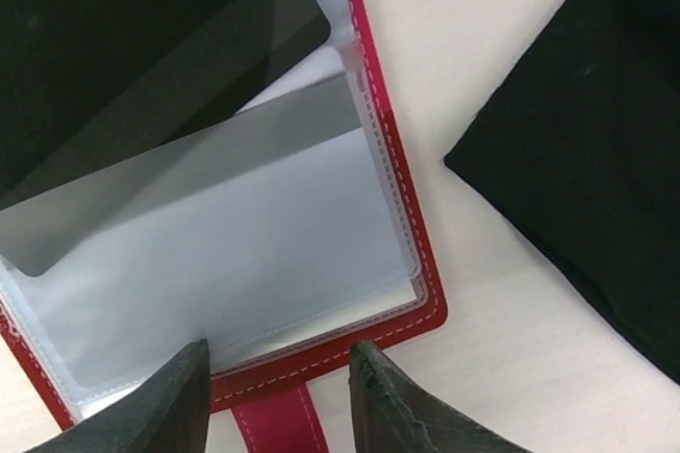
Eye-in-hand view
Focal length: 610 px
Operator: If the black cloth seen at 670,147 were slid straight up to the top edge of the photo, would it still be in the right half?
Robot: Yes
Operator: Which direction, left or right, do you sweep the black credit card seen at 40,66 to get it farther from the gripper, as the camera sees it?
Robot: Left
Operator: If the camera had to face the black credit card seen at 40,66 squarely, which way would it rotate, left or right?
Robot: Left
